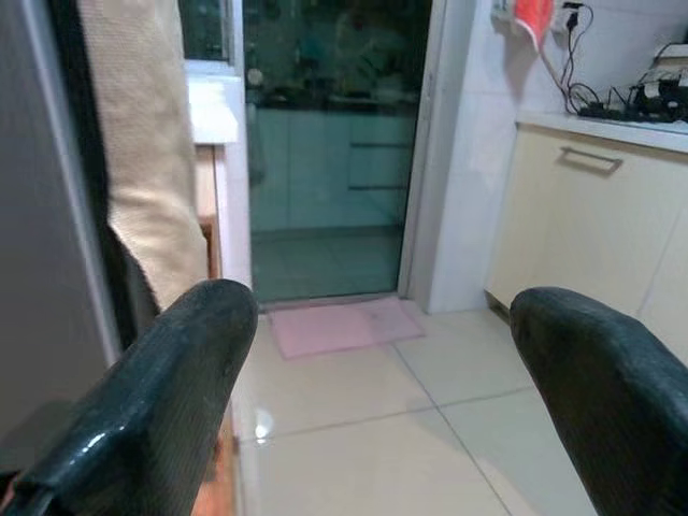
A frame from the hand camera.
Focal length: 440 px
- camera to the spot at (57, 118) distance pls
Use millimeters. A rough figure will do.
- about 219 mm
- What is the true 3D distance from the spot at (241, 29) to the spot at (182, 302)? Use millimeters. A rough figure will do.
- about 1269 mm
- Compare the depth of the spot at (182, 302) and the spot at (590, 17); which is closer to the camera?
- the spot at (182, 302)
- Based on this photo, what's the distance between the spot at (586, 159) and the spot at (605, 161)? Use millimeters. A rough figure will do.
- about 60 mm
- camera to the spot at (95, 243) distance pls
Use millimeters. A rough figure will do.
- about 253 mm
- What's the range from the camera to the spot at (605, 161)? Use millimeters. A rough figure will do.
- about 1186 mm
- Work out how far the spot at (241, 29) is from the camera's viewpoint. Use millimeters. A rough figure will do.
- about 1166 mm
